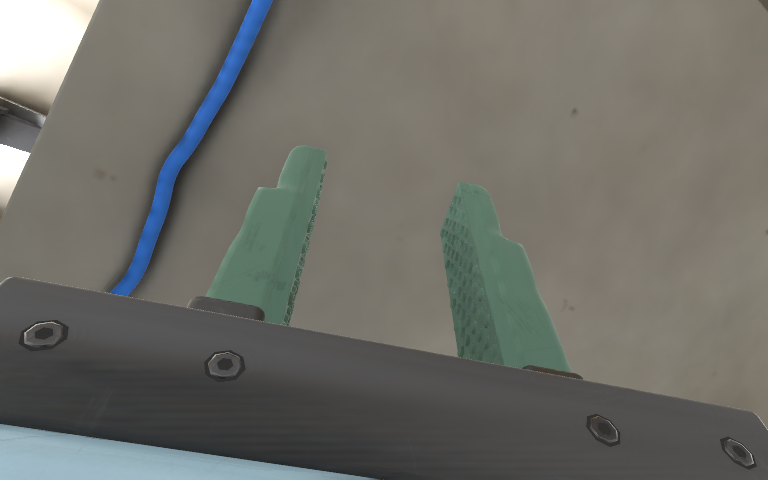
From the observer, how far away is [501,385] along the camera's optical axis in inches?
2.62

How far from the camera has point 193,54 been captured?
0.208 m

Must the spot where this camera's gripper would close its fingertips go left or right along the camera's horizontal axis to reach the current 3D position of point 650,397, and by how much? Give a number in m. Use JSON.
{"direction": "right", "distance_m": 0.039}

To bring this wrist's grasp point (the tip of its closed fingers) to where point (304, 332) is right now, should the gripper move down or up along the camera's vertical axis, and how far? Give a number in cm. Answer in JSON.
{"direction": "down", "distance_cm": 2.8}

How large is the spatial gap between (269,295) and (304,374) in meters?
0.030

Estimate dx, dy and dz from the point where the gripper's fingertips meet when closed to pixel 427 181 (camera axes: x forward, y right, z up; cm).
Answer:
(10.4, 2.2, 1.6)

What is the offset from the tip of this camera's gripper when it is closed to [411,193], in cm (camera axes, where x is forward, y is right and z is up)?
(10.4, 1.4, 1.0)

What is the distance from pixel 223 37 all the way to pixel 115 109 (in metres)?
0.056

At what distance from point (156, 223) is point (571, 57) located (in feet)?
0.735

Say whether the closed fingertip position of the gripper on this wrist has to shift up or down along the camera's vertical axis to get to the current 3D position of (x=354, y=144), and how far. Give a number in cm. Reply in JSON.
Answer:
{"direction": "up", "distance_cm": 3.3}

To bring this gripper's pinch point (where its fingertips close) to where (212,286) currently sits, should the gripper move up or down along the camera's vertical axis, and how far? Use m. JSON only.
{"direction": "down", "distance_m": 0.023}

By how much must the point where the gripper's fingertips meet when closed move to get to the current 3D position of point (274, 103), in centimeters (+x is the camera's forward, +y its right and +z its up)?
(7.1, -5.2, 4.9)

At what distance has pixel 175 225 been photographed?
0.759 ft

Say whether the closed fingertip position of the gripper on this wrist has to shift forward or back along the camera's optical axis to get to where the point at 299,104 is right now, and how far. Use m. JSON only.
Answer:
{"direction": "forward", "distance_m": 0.074}

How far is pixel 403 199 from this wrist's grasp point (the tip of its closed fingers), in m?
0.105

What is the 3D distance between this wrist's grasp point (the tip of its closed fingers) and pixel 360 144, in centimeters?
9.5

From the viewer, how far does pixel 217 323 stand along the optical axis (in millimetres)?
63

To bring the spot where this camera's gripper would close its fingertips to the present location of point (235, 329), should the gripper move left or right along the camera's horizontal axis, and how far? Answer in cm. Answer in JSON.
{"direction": "left", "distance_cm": 2.0}

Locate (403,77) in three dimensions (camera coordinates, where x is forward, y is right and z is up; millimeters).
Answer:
(233, 9, 79)

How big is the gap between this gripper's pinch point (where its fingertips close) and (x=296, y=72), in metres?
0.101
